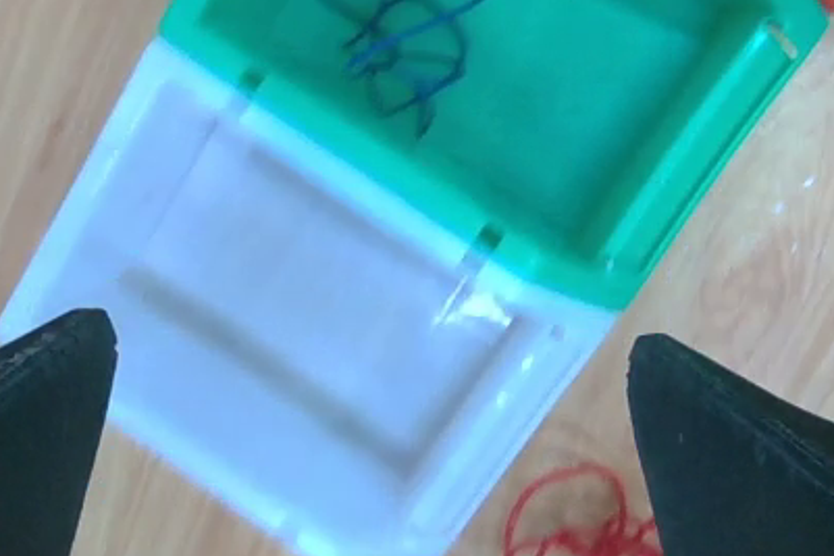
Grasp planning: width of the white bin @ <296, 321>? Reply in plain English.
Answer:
roughly 11.9 centimeters
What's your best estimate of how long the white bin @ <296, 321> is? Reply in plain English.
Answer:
Somewhere around 18.2 centimeters.
